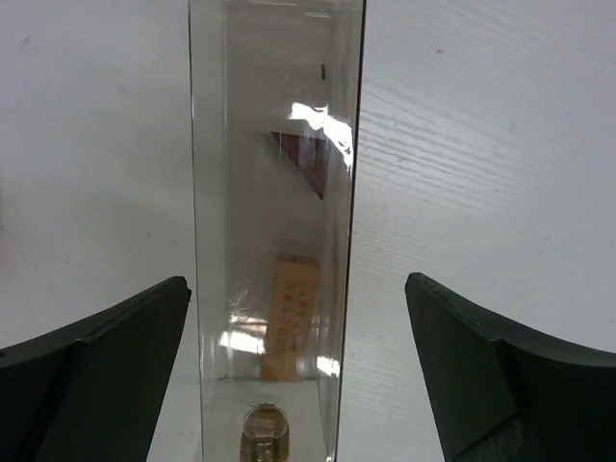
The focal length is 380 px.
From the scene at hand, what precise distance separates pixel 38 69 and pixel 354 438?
0.954 feet

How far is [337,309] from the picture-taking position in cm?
23.6

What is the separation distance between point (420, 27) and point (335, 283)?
15.1 cm

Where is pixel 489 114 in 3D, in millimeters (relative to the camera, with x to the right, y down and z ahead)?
(102, -68, 215)

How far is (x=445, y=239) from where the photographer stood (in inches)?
9.09

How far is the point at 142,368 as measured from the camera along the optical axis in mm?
109

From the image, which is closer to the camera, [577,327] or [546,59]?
[546,59]

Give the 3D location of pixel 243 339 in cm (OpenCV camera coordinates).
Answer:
(-4.1, 6.6, 23.7)

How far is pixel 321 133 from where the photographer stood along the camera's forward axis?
21.2 centimetres

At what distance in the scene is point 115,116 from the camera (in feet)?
0.67

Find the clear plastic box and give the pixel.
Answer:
(274, 77)

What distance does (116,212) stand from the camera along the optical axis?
21.4 centimetres

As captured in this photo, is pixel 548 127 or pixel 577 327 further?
pixel 577 327

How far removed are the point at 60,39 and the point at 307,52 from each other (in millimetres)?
127

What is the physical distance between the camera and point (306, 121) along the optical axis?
0.21 m

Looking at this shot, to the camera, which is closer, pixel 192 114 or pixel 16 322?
pixel 192 114

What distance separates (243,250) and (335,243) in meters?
0.05

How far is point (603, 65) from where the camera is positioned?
213 millimetres
